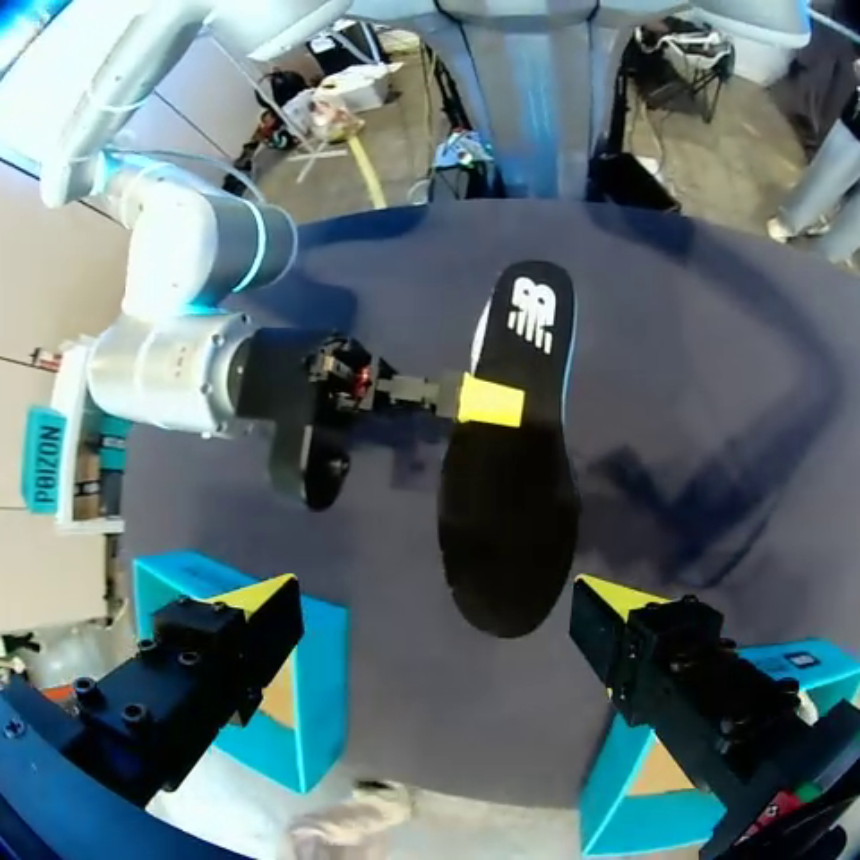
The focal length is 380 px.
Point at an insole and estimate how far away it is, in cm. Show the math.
Pixel: (511, 466)
Opposite edges: (447, 450), (565, 450)
Size in the image = 565 − 447 = 118 px
Physical size ≈ 7.2 cm
Distance = focal length × physical size / size in the image = 380 × 7.2 / 118 = 23.2 cm
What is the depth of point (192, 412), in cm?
22.8
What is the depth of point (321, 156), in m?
1.647
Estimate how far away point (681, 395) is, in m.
0.416
